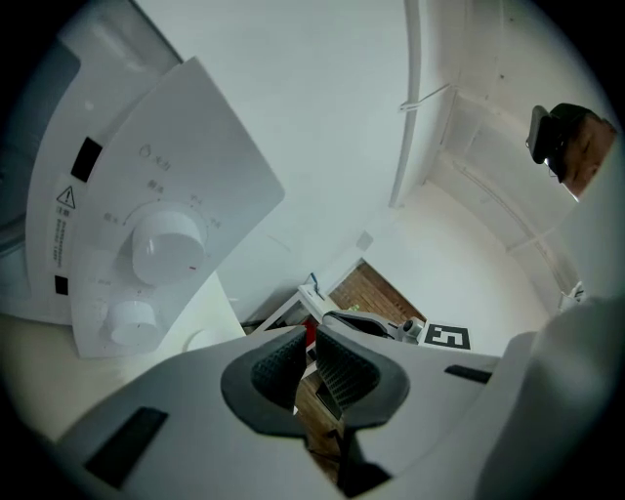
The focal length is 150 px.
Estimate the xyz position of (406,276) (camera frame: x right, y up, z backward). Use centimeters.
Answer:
(115.4, -27.3, -160.7)

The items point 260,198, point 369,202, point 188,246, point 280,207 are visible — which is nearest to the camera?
point 188,246

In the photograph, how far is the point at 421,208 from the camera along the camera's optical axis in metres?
1.74

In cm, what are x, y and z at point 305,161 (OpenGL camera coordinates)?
(-2.8, 39.7, -56.8)

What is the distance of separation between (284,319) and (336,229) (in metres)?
0.95

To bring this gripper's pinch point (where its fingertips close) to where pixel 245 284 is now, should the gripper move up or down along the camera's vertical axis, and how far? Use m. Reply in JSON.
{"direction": "down", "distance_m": 0.142}

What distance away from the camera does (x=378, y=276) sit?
184.0 cm

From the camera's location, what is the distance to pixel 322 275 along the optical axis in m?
1.83

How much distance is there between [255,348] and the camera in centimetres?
7.1

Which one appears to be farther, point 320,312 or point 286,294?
point 286,294

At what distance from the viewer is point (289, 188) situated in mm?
623

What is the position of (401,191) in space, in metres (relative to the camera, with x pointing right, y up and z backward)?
(1.049, 0.731, -1.492)

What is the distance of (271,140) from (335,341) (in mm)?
574

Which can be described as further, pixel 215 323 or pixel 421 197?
pixel 421 197

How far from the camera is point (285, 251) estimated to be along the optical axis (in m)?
0.95

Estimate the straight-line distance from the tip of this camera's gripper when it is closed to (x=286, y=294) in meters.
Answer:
1.43

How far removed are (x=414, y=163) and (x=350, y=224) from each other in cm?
95.6

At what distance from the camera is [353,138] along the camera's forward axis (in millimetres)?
620

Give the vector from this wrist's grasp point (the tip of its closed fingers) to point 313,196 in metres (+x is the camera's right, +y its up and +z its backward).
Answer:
(0.004, 0.365, -0.653)

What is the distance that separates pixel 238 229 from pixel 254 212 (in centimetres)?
1.7

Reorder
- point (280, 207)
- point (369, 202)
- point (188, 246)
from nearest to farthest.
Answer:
point (188, 246) < point (280, 207) < point (369, 202)

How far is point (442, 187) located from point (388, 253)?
4.657 ft

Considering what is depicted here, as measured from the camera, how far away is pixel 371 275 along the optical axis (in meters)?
1.88

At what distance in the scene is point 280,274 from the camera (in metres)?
1.12

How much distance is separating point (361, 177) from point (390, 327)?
3.214 ft

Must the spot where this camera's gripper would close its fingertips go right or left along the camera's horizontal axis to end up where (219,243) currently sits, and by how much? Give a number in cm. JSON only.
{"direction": "left", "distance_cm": 7.2}
